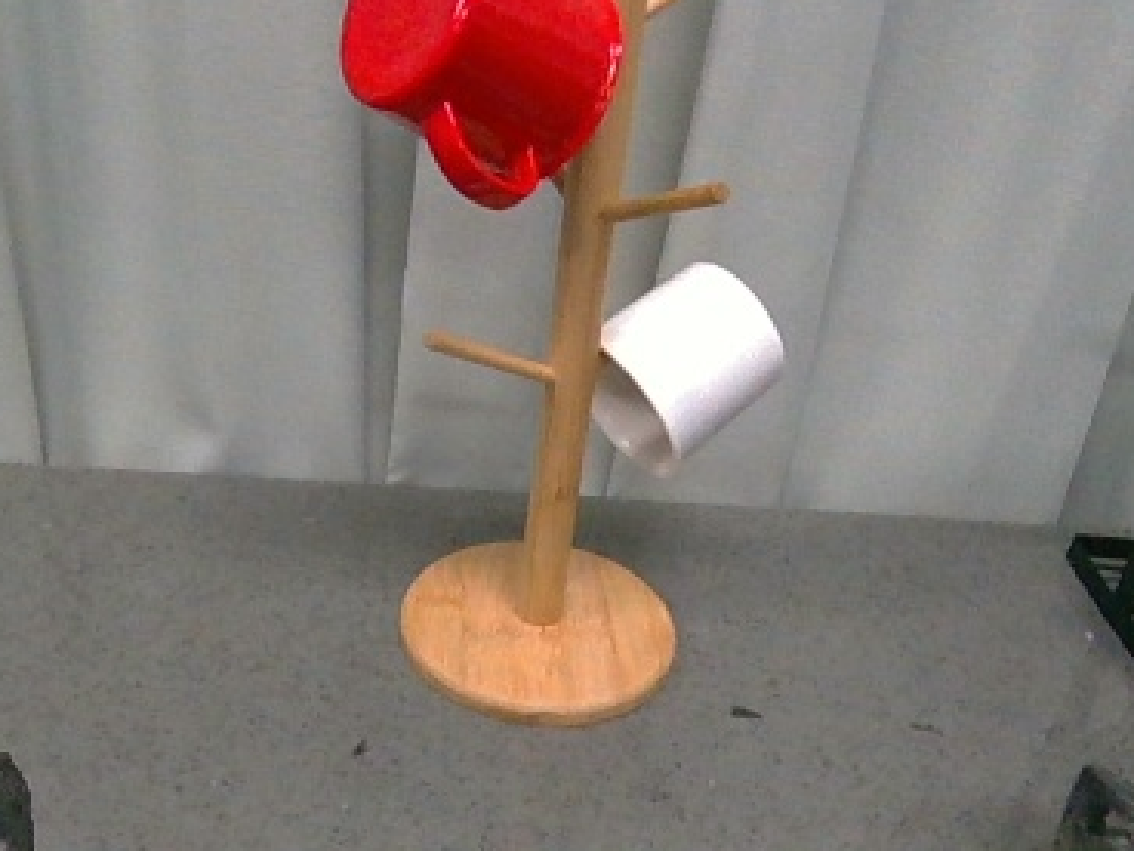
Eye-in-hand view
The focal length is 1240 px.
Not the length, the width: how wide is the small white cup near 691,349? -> I'd estimate 0.063 metres.
